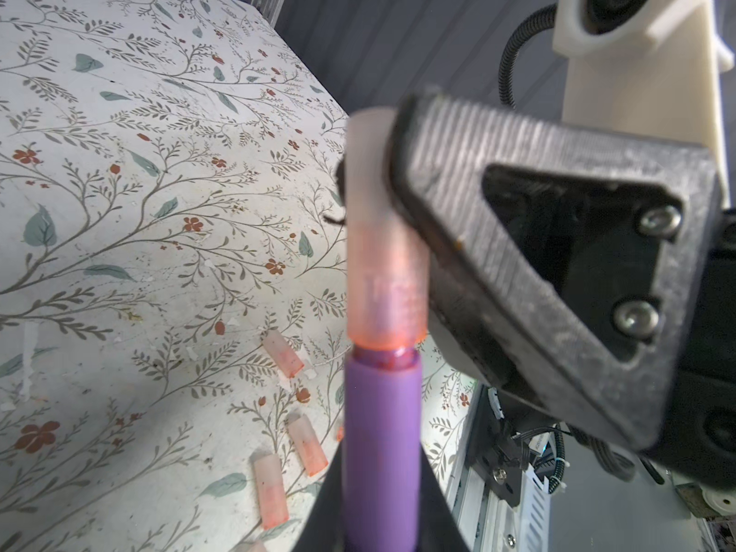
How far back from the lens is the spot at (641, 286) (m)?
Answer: 0.065 m, roughly.
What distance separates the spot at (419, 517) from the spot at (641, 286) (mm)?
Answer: That's roughly 65 mm.
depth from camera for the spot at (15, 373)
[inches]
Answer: Roughly 6.5 in from the viewpoint.
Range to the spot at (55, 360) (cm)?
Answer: 17.6 cm, roughly.
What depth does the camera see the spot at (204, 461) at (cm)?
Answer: That's 19.0 cm.
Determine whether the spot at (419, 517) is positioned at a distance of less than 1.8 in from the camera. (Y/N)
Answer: N
